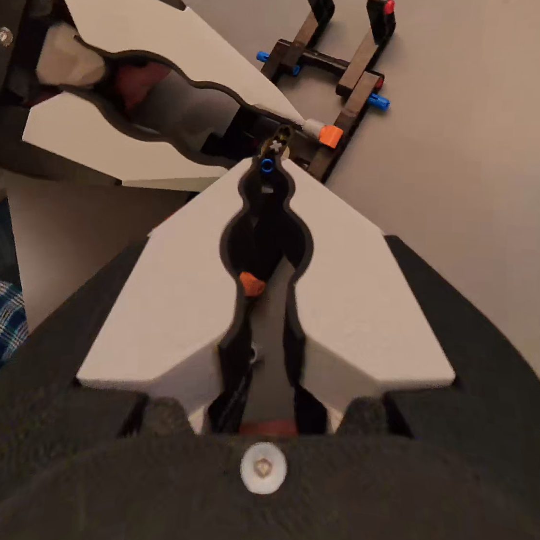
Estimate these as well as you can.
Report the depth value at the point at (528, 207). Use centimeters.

About 13.7 centimeters

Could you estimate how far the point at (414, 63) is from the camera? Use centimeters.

About 15.6 centimeters

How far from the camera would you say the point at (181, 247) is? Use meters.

About 0.091 meters

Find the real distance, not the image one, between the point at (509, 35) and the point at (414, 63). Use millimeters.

About 36 millimeters

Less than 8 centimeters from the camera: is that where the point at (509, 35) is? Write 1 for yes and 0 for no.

0

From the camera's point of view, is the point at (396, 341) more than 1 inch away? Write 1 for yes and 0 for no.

1

